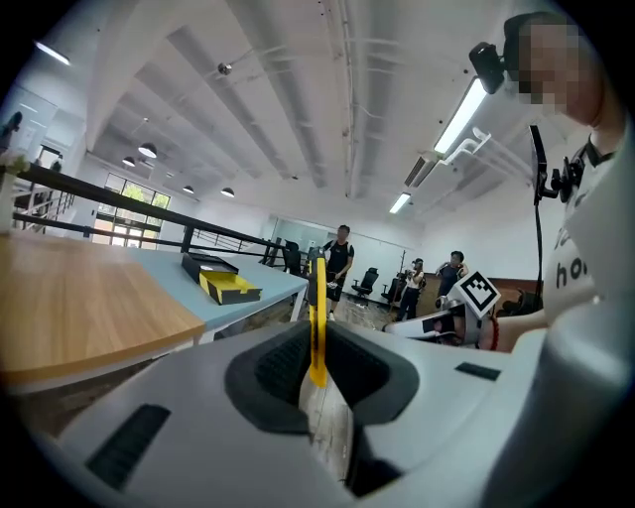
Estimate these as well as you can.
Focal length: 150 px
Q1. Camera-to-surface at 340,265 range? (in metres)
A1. 2.59

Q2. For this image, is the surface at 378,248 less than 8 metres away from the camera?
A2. yes

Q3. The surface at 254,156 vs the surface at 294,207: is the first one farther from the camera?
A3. no

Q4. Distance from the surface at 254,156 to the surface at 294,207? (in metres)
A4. 2.23

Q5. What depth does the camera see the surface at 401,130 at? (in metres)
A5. 2.00

